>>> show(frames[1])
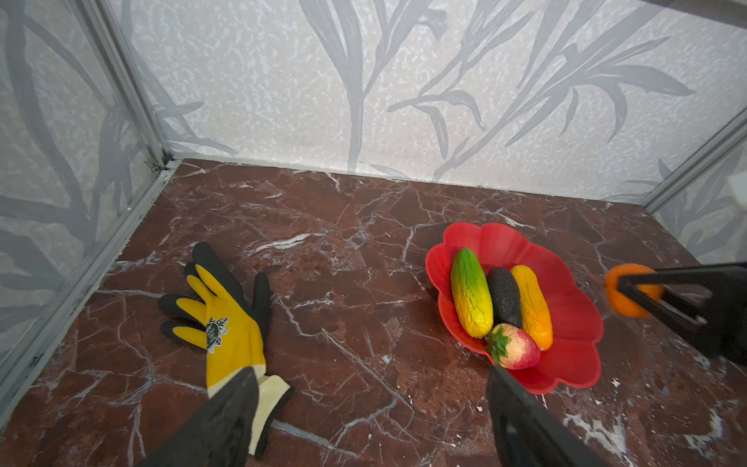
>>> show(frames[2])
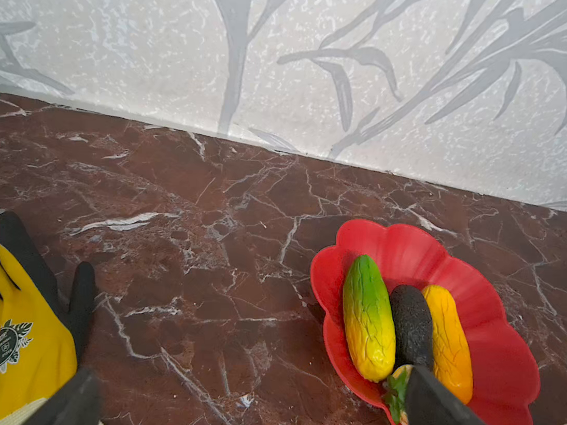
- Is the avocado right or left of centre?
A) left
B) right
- B
